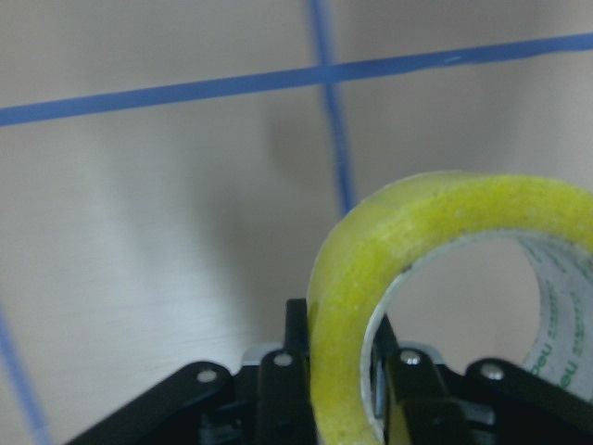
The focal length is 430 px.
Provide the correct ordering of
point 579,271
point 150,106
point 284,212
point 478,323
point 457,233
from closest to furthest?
point 457,233 < point 579,271 < point 150,106 < point 284,212 < point 478,323

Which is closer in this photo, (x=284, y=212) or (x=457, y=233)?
(x=457, y=233)

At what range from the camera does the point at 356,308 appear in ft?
0.398

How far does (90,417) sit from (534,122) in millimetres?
354

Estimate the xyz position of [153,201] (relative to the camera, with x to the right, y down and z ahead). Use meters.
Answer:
(-0.092, -0.012, 0.264)

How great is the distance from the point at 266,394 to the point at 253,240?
7.24 inches

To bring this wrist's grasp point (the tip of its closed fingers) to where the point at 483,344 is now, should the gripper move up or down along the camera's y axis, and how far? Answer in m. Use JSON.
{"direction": "down", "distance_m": 0.050}

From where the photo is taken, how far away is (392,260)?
0.390 ft

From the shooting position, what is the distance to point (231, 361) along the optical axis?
29.8 centimetres

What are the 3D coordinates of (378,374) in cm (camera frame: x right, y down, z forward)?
(2.1, 4.3, 12.1)

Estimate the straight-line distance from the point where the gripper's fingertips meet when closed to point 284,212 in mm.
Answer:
124

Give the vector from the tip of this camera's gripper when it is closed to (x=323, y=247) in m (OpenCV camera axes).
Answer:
(-0.004, -0.029, 0.003)

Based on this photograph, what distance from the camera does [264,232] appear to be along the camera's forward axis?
275 millimetres

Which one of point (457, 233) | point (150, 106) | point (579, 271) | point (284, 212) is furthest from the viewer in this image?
point (284, 212)

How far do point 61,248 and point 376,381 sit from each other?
224 mm

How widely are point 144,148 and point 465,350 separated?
0.839ft

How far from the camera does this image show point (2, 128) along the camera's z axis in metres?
0.245

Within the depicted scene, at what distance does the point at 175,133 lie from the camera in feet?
0.833

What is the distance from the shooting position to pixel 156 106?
0.816 feet

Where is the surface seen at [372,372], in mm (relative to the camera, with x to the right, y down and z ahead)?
(20, 44, 126)

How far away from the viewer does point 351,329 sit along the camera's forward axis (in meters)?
0.122

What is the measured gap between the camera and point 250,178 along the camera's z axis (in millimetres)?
265

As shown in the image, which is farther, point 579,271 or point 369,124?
point 369,124

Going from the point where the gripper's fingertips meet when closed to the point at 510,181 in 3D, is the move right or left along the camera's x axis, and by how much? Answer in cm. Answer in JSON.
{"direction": "right", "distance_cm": 4.5}

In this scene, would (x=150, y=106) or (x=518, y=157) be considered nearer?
(x=150, y=106)

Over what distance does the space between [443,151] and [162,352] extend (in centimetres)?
22.6
